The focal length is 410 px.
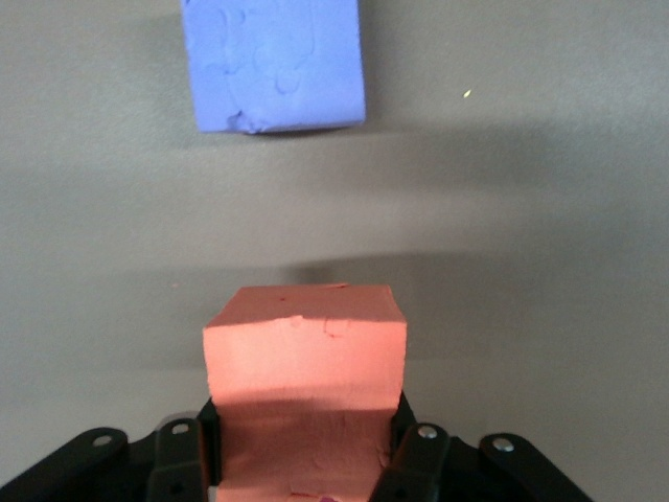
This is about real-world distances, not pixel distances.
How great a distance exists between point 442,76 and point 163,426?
0.185m

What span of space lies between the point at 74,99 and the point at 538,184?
239mm

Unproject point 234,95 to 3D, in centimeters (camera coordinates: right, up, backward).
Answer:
(-3.7, 5.7, -14.4)

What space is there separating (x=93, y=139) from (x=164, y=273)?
7.8 centimetres

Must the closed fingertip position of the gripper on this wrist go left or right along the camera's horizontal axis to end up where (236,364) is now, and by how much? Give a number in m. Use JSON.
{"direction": "left", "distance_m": 0.019}

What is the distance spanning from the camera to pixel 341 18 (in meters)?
0.136

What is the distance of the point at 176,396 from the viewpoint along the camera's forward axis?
24.9 centimetres

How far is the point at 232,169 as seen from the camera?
0.209 m

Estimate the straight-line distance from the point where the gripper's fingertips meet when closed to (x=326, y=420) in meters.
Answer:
0.045

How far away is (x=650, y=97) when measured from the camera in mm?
192

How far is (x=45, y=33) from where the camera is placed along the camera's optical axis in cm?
19.4

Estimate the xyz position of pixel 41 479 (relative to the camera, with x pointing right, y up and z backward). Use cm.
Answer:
(-6.7, -5.0, -9.1)

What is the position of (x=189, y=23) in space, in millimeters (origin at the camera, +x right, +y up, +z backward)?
(-51, 80, -138)

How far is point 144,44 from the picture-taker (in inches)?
7.63

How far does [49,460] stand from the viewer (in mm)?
98

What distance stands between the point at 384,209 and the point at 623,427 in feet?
0.653

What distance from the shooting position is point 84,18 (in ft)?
0.628

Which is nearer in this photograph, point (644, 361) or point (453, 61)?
point (453, 61)

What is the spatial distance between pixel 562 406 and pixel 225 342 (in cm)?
21.9

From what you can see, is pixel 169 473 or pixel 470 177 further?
pixel 470 177

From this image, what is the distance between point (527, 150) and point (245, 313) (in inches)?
6.30

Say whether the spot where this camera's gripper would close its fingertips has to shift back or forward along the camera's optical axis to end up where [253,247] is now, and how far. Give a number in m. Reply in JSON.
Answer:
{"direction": "forward", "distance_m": 0.056}

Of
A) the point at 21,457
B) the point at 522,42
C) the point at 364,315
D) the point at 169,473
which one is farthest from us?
the point at 21,457

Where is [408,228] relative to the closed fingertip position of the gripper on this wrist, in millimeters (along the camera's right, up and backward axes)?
(47, 76, -50)

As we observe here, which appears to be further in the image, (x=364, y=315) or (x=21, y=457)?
(x=21, y=457)

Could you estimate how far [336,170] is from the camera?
207mm

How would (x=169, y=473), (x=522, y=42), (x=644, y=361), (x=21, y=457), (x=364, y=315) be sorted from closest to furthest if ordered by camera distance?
(x=169, y=473) → (x=364, y=315) → (x=522, y=42) → (x=644, y=361) → (x=21, y=457)
